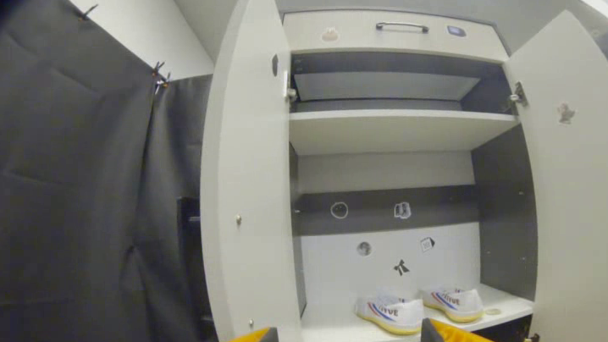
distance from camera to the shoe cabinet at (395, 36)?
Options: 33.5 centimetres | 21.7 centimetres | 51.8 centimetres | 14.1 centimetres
51.8 centimetres
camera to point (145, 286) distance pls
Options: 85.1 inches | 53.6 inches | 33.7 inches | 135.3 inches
33.7 inches
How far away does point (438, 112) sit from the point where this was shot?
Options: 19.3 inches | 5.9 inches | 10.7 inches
19.3 inches
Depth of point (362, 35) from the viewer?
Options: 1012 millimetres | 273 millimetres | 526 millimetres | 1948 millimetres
526 millimetres
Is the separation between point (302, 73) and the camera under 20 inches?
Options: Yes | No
No
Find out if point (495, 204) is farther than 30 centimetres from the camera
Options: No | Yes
Yes
